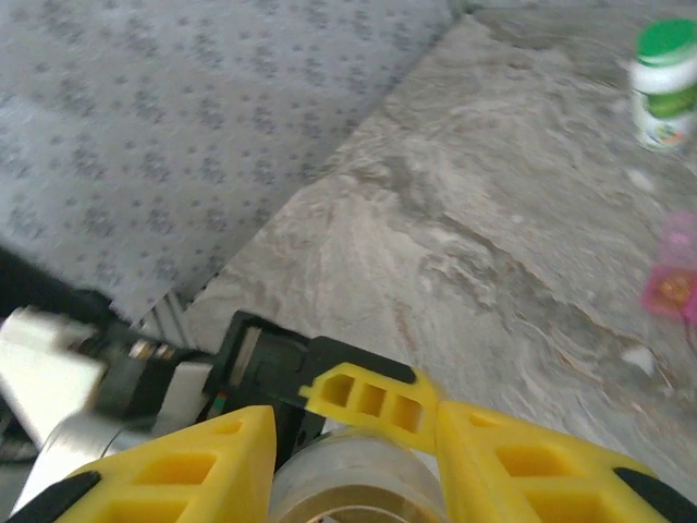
Tell me if the white bottle at [664, 70] is on the left or right side of the fingertips as seen in the image.
A: left
B: right
B
Does shifting the gripper rightward move it away from the green cap at [669, 40]?
A: No
B: Yes
A
Does a 6 in forward stroke of the gripper carry the fingertips past the green cap at [669, 40]?
A: No
B: Yes
A
